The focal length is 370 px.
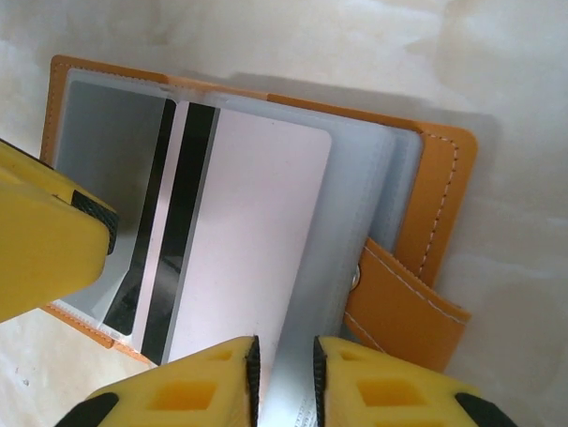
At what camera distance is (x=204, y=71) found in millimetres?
127

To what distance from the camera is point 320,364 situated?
0.269 ft

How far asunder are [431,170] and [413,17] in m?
0.042

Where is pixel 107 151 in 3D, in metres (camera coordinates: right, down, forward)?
(-0.063, -0.022, 0.131)

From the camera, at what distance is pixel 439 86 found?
9.2cm

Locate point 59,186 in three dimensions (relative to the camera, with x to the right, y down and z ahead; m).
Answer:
(-0.069, -0.008, 0.113)

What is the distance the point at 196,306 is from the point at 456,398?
0.077 metres

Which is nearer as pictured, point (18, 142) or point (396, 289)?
point (396, 289)

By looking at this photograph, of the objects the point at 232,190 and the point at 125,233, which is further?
the point at 125,233

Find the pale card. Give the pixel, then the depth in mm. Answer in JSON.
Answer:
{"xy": [248, 230], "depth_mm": 102}

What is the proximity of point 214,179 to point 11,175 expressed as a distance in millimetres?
48

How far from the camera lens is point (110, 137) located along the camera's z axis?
13.0 cm

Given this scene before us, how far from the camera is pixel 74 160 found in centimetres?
13.9

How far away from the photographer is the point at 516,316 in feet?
0.280

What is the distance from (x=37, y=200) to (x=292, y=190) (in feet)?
0.187

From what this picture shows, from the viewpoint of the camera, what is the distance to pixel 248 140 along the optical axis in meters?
0.101

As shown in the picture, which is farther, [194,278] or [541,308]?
[194,278]

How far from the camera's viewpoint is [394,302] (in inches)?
3.33
